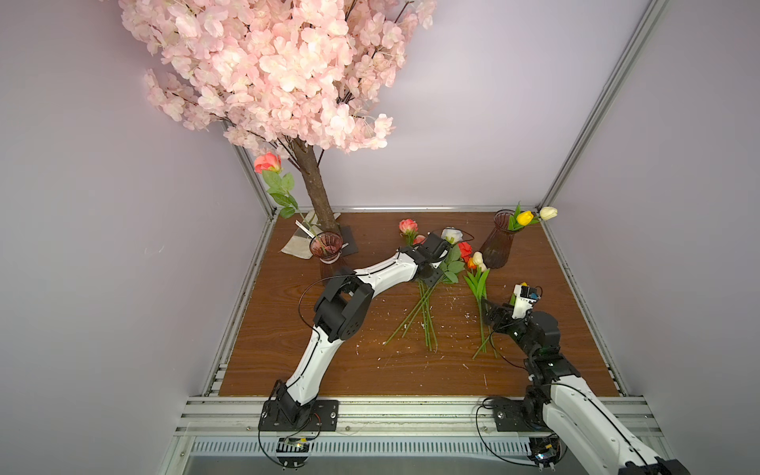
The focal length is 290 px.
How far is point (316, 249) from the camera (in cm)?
87.0
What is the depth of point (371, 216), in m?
1.220
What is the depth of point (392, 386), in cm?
80.7
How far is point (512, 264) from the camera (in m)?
1.045
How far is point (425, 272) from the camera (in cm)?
76.7
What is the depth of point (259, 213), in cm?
122.5
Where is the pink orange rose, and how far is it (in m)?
(279, 185), 0.787 m
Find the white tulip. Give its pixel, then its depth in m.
(547, 213), 0.821 m
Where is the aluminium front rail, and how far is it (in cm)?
(451, 416), 76.0 cm
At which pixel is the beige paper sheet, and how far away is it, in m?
(297, 244), 1.120 m
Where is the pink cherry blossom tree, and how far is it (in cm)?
(302, 99), 52.5 cm
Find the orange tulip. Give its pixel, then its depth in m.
(471, 263), 1.016 m
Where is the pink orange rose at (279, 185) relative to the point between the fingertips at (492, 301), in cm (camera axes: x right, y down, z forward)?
-60.9, -33.6, -7.1
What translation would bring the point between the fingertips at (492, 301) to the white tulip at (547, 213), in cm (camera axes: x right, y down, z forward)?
14.4, -26.2, -3.7
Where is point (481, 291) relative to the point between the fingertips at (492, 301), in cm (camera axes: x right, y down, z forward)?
-0.1, -1.3, 9.6
